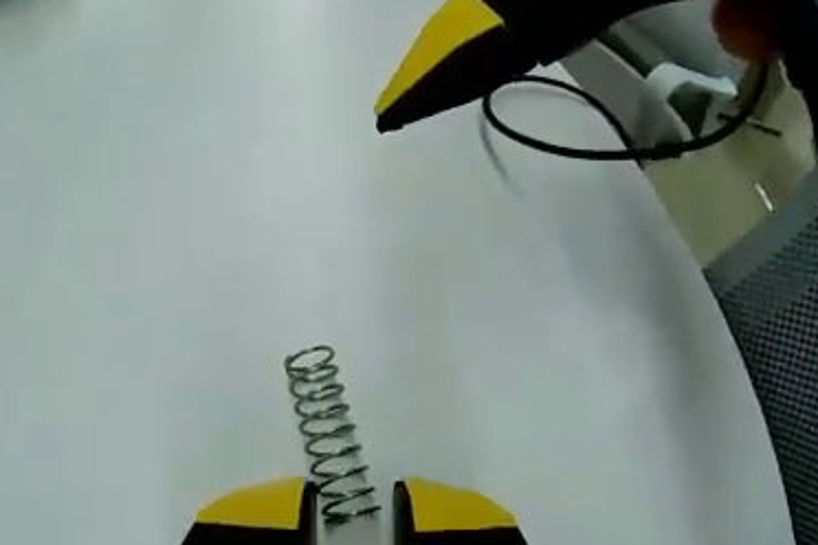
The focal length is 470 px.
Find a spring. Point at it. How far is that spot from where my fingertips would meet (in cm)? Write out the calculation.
Where the fingertips would meet: pixel (377, 486), depth ≈ 11.6 cm
Spring: pixel (328, 431), depth ≈ 13.2 cm
Ahead = object depth − fingertip depth = 13.2 − 11.6 = 1.6 cm
Right of the fingertips ≈ -1.4 cm
Down from the fingertips ≈ -1.0 cm
Distance = √(ahead² + right² + down²) = √(1.6² + (-1.4)² + (-1.0)²) = 2.3 cm
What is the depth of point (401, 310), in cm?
15.8
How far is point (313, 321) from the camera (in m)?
0.154
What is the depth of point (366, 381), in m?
0.142
